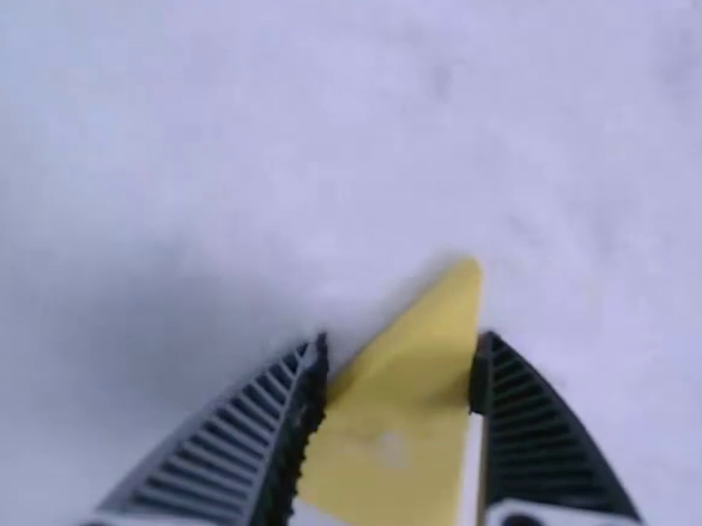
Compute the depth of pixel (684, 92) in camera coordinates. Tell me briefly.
Estimated at 9.7 centimeters.
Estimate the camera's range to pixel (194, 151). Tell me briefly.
Roughly 9.7 centimeters from the viewpoint.
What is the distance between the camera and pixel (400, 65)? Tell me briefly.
Pixel (400, 65) sits about 9.2 centimeters away.
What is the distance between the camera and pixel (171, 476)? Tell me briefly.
The camera is 8.7 centimeters from pixel (171, 476).
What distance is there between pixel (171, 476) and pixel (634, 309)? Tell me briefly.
approx 9.8 centimeters
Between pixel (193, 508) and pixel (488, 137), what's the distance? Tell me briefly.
It comes to 7.9 centimeters.
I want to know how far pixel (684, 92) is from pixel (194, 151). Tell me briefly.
Approximately 8.9 centimeters.
